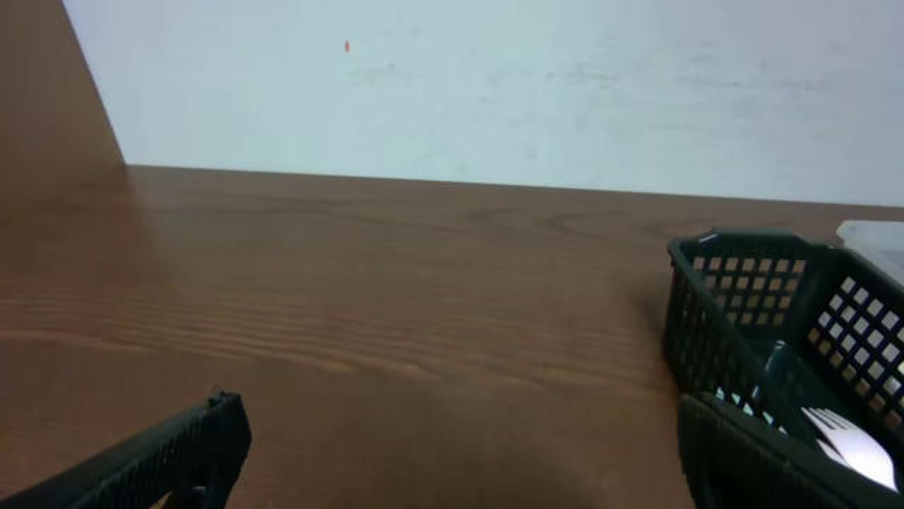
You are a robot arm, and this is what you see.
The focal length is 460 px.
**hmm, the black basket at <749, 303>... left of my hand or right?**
Right

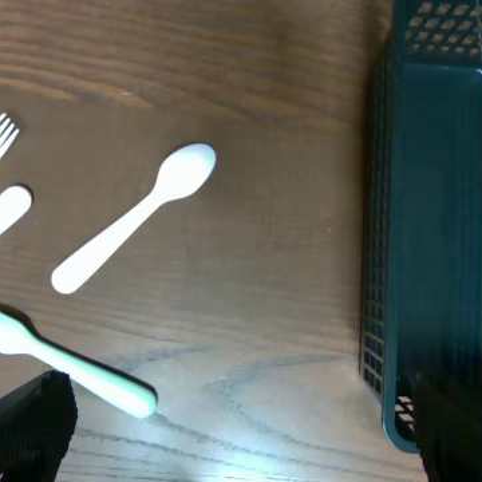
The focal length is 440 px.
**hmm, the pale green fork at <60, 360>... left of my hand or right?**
Left

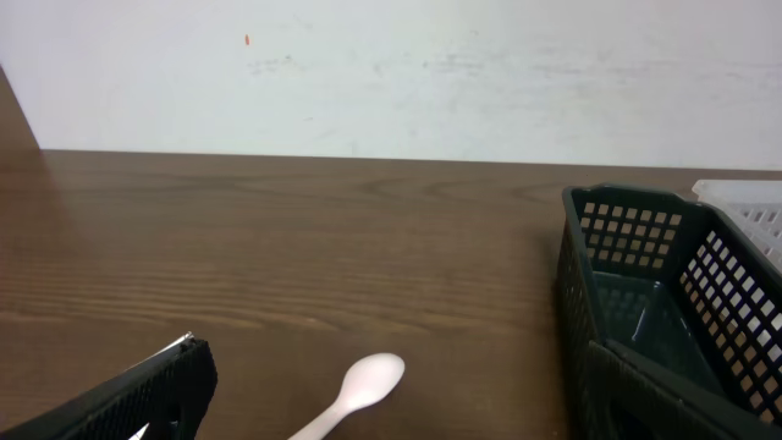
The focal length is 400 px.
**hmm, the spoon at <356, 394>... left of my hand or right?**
Left

